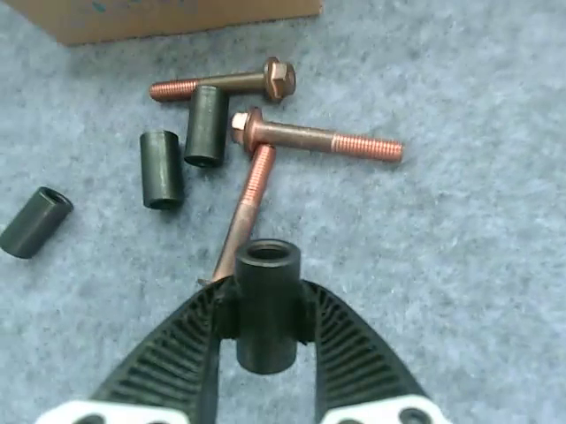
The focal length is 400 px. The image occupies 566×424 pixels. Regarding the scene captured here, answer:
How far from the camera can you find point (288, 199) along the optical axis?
0.179 m

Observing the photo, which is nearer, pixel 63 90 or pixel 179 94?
pixel 179 94

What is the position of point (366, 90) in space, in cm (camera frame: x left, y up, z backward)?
(-3.3, 5.5, -18.0)

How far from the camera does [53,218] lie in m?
0.198

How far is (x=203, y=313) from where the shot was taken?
10.2 centimetres

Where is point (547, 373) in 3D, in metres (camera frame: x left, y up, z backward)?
(-0.091, -0.058, -0.143)

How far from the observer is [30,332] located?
0.201 metres

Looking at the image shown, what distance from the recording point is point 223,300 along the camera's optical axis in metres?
0.106

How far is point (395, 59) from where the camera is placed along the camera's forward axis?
179 millimetres

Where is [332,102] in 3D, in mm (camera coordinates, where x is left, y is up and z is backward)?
(-18, 50, -183)

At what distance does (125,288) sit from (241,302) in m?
0.108

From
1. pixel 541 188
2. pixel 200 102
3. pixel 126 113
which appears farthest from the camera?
pixel 126 113

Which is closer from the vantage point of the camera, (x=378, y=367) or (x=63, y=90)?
(x=378, y=367)

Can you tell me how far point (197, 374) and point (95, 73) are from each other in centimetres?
19.9

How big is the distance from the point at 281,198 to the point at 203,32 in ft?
0.331

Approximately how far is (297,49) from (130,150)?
0.099 metres

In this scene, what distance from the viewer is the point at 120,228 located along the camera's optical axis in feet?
0.653

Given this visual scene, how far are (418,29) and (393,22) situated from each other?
0.040 feet

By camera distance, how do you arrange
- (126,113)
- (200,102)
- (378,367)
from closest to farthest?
(378,367) → (200,102) → (126,113)

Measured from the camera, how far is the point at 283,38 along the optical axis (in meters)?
0.196

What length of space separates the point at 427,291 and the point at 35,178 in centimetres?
20.9

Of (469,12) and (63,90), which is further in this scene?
(63,90)

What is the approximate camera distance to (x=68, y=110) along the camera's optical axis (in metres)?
0.222
